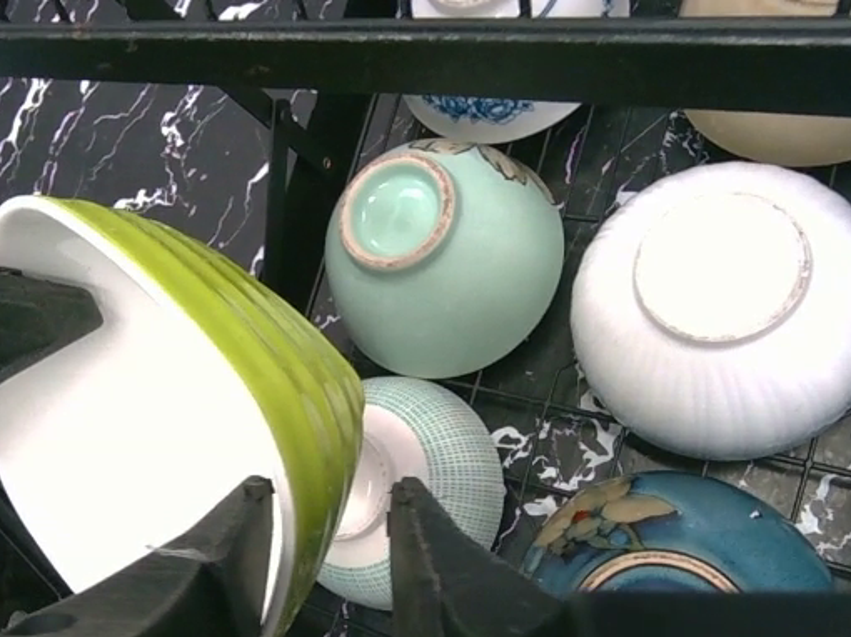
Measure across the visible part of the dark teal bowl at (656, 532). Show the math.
Actual span: about 9.0 cm
Edges: (537, 535), (797, 530)
Span in pixels = sqrt((797 - 537)^2 + (535 - 530)^2) = 260 px
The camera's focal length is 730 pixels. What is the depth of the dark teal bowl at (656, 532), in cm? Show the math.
Depth = focal length * actual span / span in pixels = 730 * 9.0 / 260 = 25.3 cm
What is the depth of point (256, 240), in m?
0.449
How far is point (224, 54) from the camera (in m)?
0.148
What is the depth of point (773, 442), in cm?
26.4
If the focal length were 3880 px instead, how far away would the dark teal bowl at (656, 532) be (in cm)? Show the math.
Depth = focal length * actual span / span in pixels = 3880 * 9.0 / 260 = 134.3 cm
